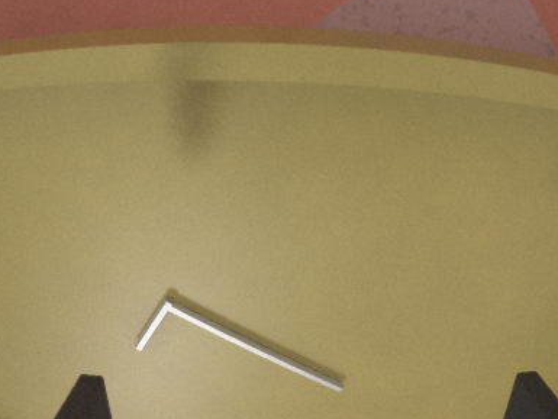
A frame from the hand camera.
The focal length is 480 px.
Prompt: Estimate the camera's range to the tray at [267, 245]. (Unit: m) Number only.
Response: 0.133

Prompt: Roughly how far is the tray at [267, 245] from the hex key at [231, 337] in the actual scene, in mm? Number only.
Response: 35

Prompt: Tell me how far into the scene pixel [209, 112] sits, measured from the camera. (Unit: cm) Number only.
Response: 11.5

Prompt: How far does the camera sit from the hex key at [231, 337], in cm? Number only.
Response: 14.6

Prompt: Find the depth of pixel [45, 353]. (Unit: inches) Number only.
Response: 6.3

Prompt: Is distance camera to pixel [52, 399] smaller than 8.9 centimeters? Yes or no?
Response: No

